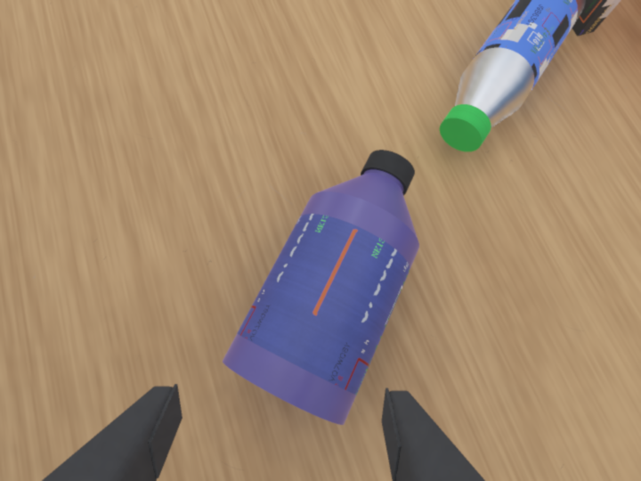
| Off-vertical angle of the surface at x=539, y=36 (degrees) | 73° |
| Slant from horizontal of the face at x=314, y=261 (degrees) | 22° |
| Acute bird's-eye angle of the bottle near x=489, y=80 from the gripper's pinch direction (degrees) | 56° |
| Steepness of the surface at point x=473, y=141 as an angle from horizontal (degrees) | 90° |
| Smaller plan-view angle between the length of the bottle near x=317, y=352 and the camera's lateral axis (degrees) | 64° |
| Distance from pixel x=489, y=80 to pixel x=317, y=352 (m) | 0.20 m |
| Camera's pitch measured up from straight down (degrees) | 17° |
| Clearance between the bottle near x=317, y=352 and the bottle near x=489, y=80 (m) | 0.05 m |
